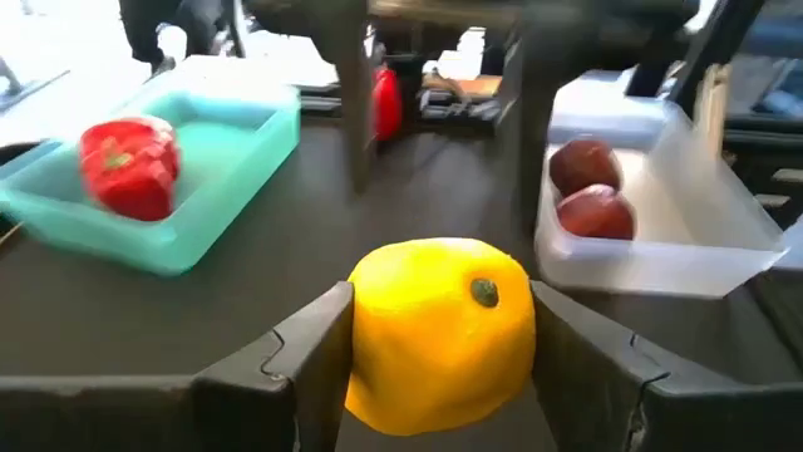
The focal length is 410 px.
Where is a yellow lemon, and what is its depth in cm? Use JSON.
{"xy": [444, 309], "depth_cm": 8.8}
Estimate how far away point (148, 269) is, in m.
0.36
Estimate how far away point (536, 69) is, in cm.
14.7
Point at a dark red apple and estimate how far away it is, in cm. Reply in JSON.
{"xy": [595, 212], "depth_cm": 34.2}
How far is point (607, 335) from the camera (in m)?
0.07
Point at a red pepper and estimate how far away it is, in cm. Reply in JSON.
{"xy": [129, 150], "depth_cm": 36.9}
